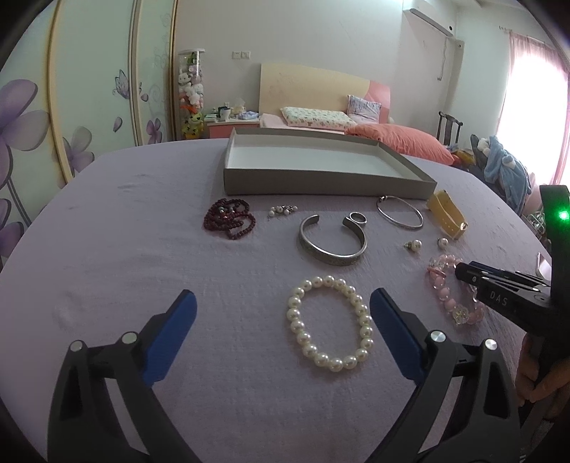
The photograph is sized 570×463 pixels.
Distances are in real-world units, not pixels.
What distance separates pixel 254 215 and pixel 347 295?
125mm

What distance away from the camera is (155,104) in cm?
131.7

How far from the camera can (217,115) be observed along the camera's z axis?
1.772 metres

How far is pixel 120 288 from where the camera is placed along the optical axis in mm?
140

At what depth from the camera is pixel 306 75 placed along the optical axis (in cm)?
176.0

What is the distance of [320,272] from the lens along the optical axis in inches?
7.04

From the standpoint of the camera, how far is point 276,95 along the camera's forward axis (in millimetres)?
1849

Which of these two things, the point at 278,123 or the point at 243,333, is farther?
the point at 278,123

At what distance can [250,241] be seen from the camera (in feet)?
0.654

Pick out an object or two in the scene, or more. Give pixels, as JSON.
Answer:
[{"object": "pearl bracelet", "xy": [329, 322]}]

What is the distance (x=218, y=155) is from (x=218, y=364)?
335mm

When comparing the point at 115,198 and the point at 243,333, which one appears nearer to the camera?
the point at 243,333

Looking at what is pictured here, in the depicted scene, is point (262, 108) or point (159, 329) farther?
point (262, 108)

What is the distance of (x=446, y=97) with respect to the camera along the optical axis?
2029 mm

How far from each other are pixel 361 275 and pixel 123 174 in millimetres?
388

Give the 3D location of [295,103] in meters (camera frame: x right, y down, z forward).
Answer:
(0.114, -1.295, 1.929)

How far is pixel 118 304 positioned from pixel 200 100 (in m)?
2.108

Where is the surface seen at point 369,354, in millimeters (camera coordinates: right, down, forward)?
(59, 83, 125)
